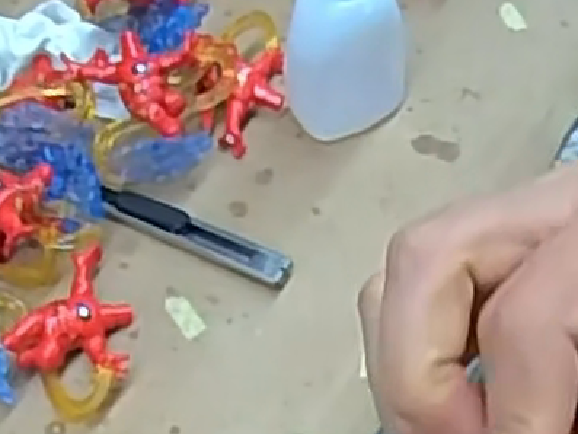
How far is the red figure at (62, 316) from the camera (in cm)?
35.7
